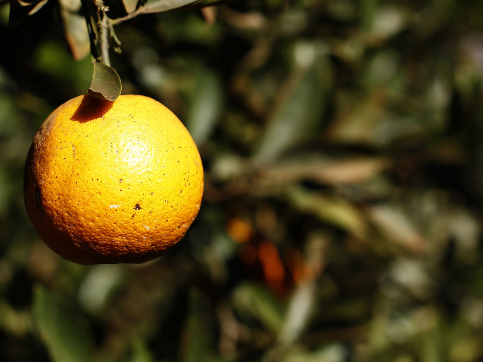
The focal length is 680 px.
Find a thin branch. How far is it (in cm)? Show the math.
Position in the image: (104, 36)
Opposite edges: (103, 5), (105, 64)
Apparent span = sqrt((105 - 103)**2 + (64 - 5)**2) = 59 px
Actual span ~ 2.3 cm
Depth = focal length * actual span / apparent span = 680 * 2.3 / 59 = 26.5 cm
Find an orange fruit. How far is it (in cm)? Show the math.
Position in the image: (112, 180)
Opposite edges: (24, 196), (202, 164)
Apparent span = sqrt((202 - 24)**2 + (196 - 164)**2) = 181 px
Actual span ~ 7.1 cm
Depth = focal length * actual span / apparent span = 680 * 7.1 / 181 = 26.7 cm
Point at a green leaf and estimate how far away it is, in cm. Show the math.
Position in the image: (296, 110)
Opposite edges: (266, 162), (323, 58)
Apparent span = sqrt((323 - 266)**2 + (162 - 58)**2) = 119 px
Actual span ~ 8.1 cm
Depth = focal length * actual span / apparent span = 680 * 8.1 / 119 = 46.3 cm
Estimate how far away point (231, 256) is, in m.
0.521
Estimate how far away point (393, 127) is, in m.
0.554
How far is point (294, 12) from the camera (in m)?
0.537
